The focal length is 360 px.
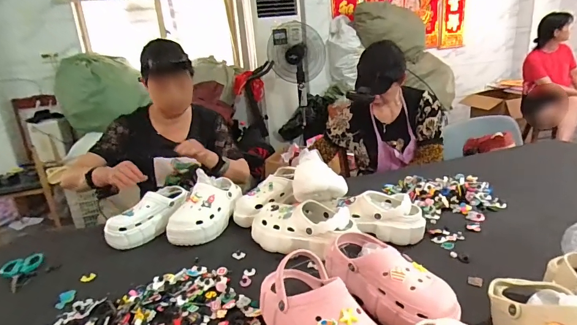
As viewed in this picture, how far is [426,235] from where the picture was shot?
2.728 ft

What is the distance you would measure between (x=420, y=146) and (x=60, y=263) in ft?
4.049

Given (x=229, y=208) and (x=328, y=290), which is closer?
(x=328, y=290)

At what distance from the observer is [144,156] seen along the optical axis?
1.293m

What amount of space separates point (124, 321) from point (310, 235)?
38.8cm

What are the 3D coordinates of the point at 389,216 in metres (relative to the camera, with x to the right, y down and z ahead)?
(0.230, 0.124, 0.817)

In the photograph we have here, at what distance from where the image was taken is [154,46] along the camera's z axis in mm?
1106

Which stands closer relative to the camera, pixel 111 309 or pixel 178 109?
pixel 111 309

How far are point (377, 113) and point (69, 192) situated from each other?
210.4cm

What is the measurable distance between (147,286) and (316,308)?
1.286 ft

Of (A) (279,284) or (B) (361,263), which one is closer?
(A) (279,284)

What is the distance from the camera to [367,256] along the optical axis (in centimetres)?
61.2

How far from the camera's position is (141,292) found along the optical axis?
0.708 m

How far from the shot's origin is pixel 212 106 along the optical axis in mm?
2850

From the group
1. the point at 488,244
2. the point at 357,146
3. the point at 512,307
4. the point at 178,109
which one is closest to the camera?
the point at 512,307

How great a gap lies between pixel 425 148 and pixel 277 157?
5.324 feet

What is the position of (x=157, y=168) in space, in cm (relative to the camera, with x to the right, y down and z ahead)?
(-44.5, 2.2, 122.0)

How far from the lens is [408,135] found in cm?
141.7

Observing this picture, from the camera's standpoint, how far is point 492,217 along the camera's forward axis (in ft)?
2.914

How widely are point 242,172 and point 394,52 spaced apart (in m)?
0.693

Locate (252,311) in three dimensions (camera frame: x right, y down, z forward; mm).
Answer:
(-65, 270, 652)

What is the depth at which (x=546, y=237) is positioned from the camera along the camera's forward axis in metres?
0.788

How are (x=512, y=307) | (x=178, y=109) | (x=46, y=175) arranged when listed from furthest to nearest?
1. (x=46, y=175)
2. (x=178, y=109)
3. (x=512, y=307)
